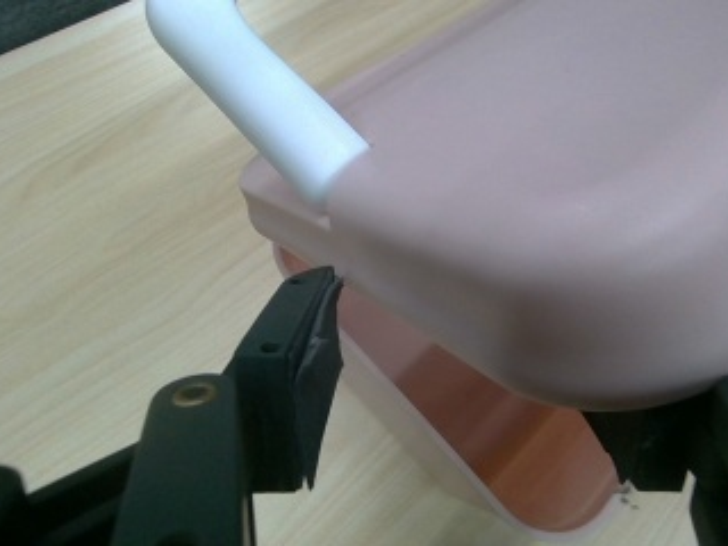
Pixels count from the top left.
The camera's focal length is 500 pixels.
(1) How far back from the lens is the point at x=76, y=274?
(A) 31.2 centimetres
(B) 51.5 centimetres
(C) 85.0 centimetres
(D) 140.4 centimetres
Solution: A
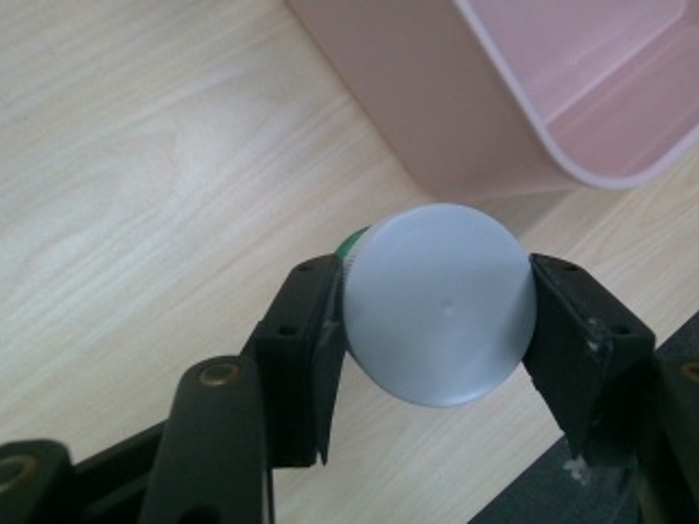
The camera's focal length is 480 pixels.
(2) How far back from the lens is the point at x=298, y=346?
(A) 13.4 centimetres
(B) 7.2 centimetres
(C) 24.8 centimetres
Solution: B
